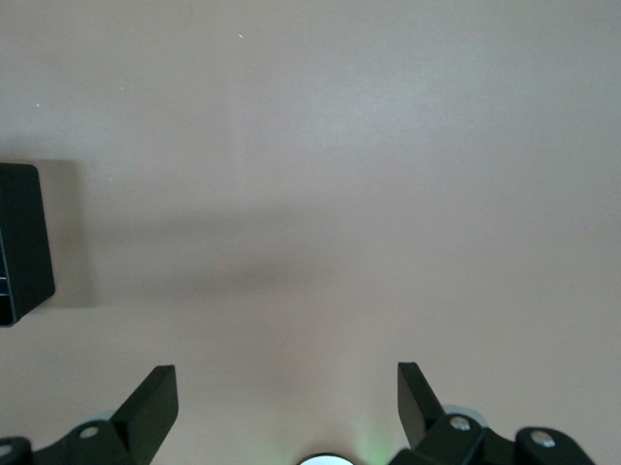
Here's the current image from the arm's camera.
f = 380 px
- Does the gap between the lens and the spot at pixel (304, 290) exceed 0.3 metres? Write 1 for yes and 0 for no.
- 1
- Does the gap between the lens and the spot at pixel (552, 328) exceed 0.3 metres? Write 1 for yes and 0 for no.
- 1
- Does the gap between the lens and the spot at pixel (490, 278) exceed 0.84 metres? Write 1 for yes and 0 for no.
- 0
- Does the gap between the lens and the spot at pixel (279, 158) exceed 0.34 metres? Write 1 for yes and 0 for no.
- 1
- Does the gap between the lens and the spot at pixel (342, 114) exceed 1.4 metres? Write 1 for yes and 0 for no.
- 0
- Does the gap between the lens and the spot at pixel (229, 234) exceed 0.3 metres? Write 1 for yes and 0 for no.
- 1
